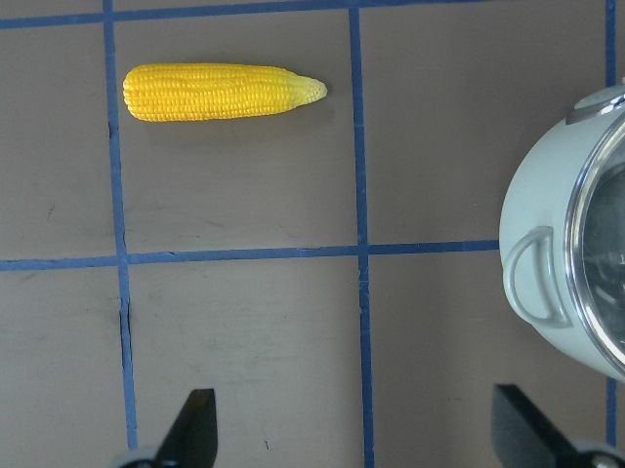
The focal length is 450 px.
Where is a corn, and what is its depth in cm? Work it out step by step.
Location: (220, 92)
Edges: (123, 93), (326, 93)
Span in the image = 326 - 123 = 203 px
Real span ≈ 18.2 cm
Depth = focal length × real span / span in the image = 450 × 18.2 / 203 = 40.3 cm
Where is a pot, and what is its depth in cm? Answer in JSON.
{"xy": [533, 234], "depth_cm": 32.8}
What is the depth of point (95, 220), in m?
0.45
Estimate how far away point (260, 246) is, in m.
0.45
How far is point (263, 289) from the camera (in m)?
0.45
